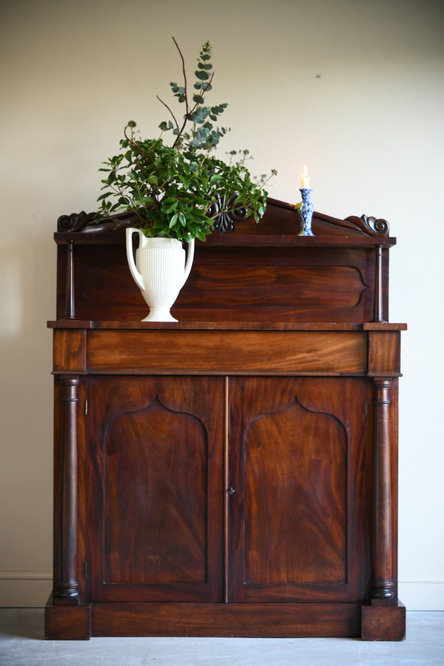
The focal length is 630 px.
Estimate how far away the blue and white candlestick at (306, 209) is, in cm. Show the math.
Endpoints: (305, 188), (305, 236)
Actual size ≈ 18.3 cm
Size in the image = 236 - 188 = 48 px
Depth = focal length · actual size / size in the image = 630 · 18.3 / 48 = 240.2 cm
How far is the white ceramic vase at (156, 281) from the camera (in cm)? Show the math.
Endpoints: (159, 237), (159, 321)
Actual size ≈ 29.5 cm
Size in the image = 321 - 237 = 84 px
Depth = focal length · actual size / size in the image = 630 · 29.5 / 84 = 221.2 cm
